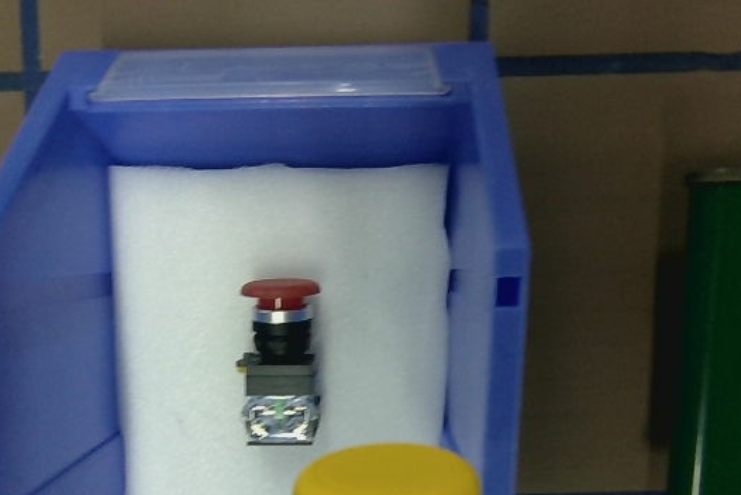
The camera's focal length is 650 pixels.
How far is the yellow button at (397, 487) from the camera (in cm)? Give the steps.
Real size ≈ 4.6 cm
Edge pixels: (294, 491), (479, 484)
Size in the image = sqrt((479 - 294)^2 + (491 - 484)^2) = 185 px
Depth = focal length * real size / size in the image = 650 * 4.6 / 185 = 16.2 cm
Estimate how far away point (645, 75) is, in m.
0.34
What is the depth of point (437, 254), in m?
0.32
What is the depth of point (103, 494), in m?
0.32
